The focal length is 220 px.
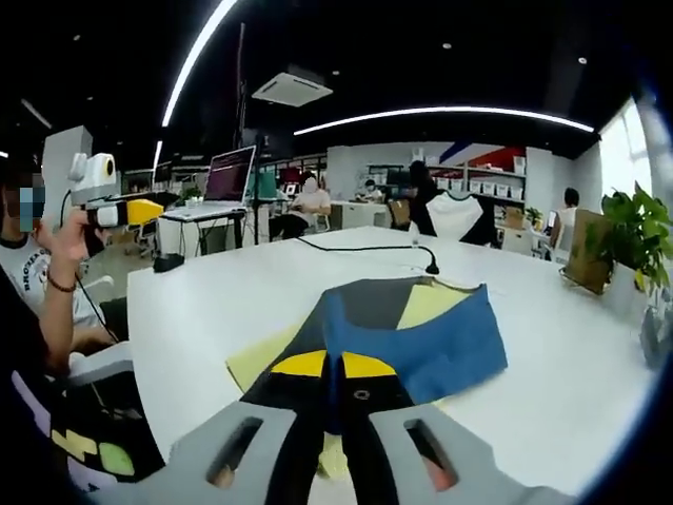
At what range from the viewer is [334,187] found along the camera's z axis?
6.417 meters

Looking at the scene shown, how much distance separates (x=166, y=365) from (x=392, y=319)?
0.306 m

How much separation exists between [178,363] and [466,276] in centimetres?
60.3

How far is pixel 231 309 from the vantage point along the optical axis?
31.5 centimetres

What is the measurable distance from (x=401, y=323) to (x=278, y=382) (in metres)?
0.264

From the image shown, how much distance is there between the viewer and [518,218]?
2.070 metres

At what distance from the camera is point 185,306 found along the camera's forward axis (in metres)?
0.301

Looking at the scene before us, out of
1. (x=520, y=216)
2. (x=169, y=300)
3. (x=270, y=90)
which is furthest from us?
(x=270, y=90)

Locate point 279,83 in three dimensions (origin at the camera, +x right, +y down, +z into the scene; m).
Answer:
(-0.770, -2.311, 2.327)

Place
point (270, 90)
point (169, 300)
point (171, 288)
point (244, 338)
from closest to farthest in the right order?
point (244, 338), point (169, 300), point (171, 288), point (270, 90)

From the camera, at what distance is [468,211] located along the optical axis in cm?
99.7

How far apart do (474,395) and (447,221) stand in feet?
3.438

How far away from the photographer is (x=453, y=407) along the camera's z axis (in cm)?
15.0

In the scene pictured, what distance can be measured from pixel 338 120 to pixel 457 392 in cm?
481.3

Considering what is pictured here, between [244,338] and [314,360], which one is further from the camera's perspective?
[244,338]

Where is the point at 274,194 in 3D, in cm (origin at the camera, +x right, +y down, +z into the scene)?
(-55.5, -51.9, 188.8)

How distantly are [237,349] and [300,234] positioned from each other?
7.996 ft

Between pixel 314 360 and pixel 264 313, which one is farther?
pixel 264 313

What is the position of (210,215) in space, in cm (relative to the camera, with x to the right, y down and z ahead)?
(-41.9, -12.2, 64.6)

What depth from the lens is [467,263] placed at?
618 mm

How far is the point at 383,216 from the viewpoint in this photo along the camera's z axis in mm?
4027

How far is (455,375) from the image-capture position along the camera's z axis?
17.7 centimetres

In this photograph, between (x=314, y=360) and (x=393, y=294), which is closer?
(x=314, y=360)
